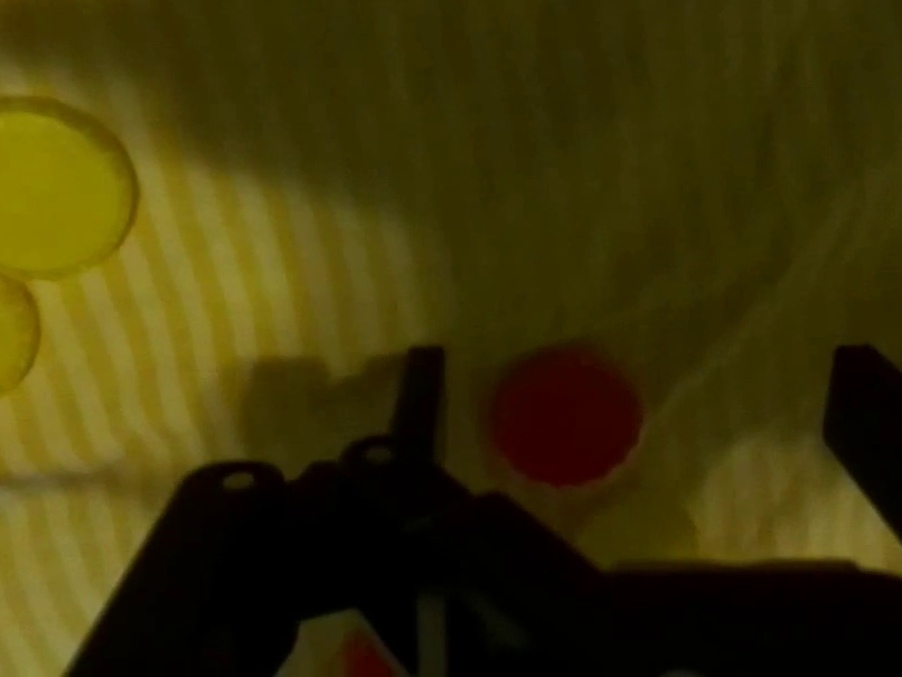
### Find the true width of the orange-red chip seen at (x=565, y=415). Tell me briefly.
Maybe 3.4 centimetres.

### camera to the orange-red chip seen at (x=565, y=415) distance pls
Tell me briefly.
Somewhere near 17.3 centimetres.

